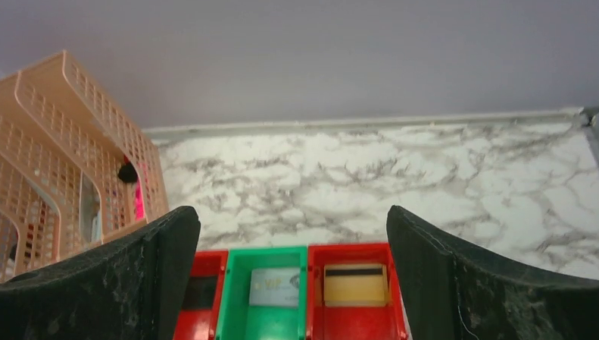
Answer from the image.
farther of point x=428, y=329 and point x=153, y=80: Point x=153, y=80.
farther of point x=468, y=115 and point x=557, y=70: Point x=468, y=115.
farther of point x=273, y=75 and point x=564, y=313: Point x=273, y=75.
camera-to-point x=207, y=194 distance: 66.4 centimetres.
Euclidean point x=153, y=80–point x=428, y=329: 71.3 centimetres.
